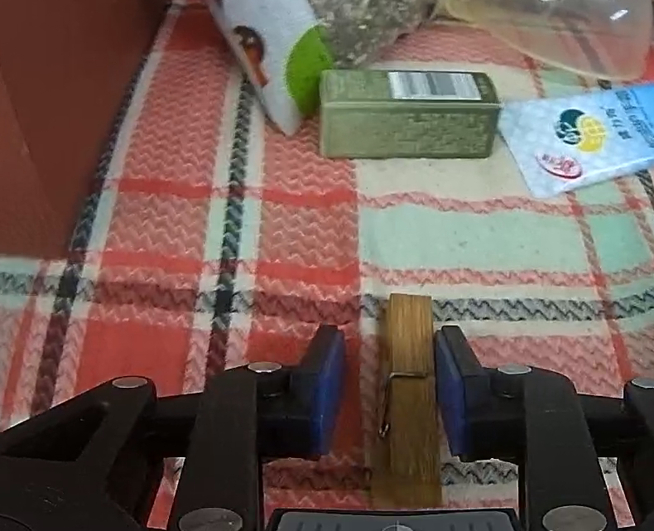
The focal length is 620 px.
### Camera distance of the wooden clothespin? Write missing for anything that's not in the picture.
Somewhere near 0.152 meters.

### At which pixel can you see the plaid blanket, and how far away, in meters? Write missing for anything that's not in the picture.
x=451, y=229, 0.197 meters

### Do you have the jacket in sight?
nope

### At which pixel can you see a green tin, and how far away, in meters? Write missing for anything that's not in the picture.
x=407, y=113, 0.201 meters

